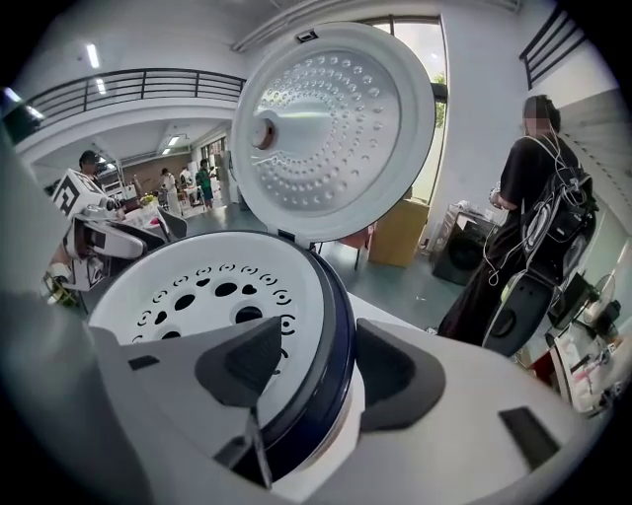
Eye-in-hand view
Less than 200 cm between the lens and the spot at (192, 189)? no
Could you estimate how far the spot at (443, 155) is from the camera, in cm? 162.6
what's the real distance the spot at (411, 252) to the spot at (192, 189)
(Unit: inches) 234.2
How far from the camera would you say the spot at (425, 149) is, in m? 0.082
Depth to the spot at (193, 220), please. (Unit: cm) 308.3
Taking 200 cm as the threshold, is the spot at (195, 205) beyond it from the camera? yes
